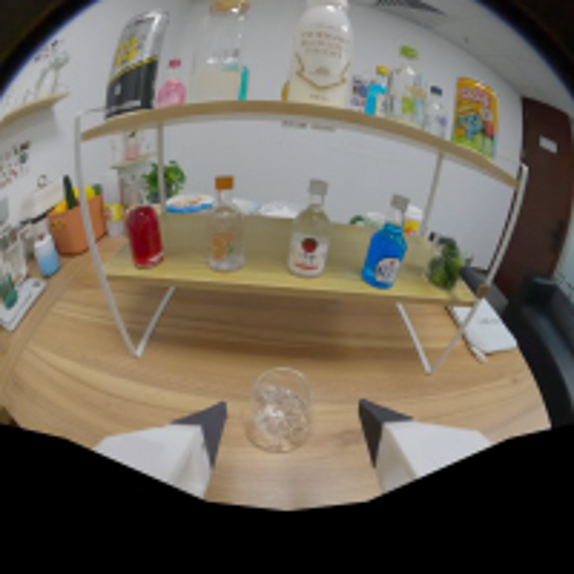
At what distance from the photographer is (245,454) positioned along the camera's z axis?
0.243 meters

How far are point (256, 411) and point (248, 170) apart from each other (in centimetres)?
197.1

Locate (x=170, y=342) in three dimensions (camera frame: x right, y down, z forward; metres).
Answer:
(-0.188, 0.091, 0.369)

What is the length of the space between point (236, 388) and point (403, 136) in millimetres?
346

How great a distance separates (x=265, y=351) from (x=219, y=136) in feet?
6.266

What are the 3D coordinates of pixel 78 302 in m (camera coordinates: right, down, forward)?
(-0.456, 0.035, 0.405)

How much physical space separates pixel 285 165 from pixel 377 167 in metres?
0.761

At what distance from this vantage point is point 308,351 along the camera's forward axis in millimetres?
386

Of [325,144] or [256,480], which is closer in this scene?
[256,480]

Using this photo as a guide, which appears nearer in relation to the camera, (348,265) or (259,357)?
(348,265)

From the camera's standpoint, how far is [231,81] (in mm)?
151

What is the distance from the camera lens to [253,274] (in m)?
0.261

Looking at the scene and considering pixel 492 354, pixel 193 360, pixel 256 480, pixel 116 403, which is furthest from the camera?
pixel 492 354

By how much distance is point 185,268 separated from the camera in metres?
0.260

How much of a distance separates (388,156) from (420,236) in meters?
1.769

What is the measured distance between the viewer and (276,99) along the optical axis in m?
1.512

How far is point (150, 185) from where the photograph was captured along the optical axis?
119.9 centimetres

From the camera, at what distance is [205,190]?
1952 mm

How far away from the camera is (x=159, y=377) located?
1.026ft

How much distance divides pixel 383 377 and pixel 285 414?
195 mm

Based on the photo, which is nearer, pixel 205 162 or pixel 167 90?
pixel 167 90

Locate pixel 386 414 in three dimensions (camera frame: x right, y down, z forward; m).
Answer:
(0.046, 0.059, 0.099)

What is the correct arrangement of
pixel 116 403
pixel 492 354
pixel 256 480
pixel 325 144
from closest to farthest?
pixel 256 480 < pixel 116 403 < pixel 492 354 < pixel 325 144
